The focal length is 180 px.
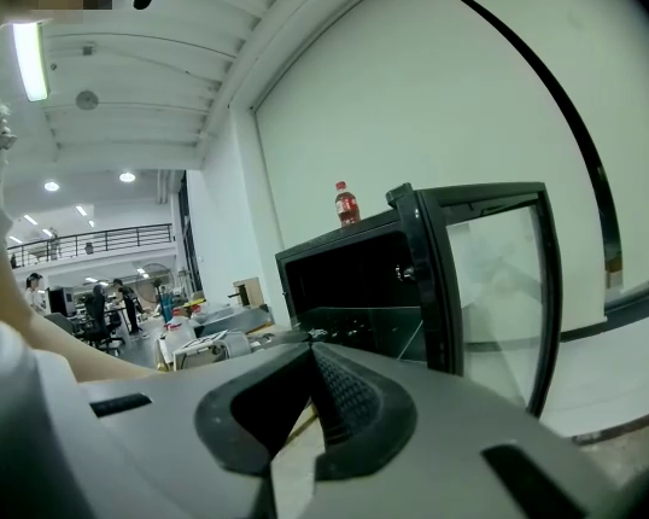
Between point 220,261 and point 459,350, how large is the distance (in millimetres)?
2132

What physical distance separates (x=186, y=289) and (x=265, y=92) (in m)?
5.10

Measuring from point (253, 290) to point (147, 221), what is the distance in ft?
20.20

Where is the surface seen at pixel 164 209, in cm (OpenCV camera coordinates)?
(-534.3, -167.6, 470.0)

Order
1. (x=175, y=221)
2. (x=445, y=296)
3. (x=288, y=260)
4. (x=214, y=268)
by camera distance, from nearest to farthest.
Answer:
(x=445, y=296) → (x=288, y=260) → (x=214, y=268) → (x=175, y=221)

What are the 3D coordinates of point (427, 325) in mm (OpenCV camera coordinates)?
(118, 75, 190)

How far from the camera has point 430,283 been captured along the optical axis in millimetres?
182

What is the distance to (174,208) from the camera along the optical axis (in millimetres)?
4564

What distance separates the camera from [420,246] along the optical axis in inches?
7.39

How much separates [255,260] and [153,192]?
6.40m

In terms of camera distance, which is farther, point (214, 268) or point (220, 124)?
point (214, 268)

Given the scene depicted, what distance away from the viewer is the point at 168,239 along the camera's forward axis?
15.677ft

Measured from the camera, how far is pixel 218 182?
162.2 centimetres

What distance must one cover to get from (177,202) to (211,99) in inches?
190.97

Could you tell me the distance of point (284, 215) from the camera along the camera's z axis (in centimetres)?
130.9

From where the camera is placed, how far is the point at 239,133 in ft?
4.16

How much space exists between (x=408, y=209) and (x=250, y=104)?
2.02 m

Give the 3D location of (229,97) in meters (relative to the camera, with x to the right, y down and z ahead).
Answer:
(-0.887, -1.581, 1.261)

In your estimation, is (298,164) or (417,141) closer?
(417,141)

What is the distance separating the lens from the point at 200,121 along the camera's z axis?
154.3 centimetres

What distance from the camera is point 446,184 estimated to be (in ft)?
2.07

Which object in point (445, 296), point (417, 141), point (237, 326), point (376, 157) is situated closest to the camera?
point (445, 296)
